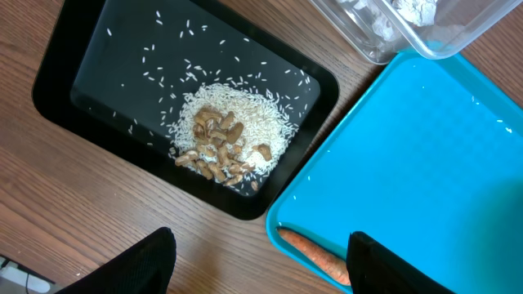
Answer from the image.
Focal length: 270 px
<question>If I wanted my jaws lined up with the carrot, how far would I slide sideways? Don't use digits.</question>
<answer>nine centimetres to the right</answer>
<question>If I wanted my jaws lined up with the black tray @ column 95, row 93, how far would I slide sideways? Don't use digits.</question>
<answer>nineteen centimetres to the left</answer>
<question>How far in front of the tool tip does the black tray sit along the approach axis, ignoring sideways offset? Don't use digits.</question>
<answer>twenty-three centimetres</answer>
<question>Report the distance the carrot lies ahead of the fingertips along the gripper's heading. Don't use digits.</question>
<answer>seventeen centimetres</answer>
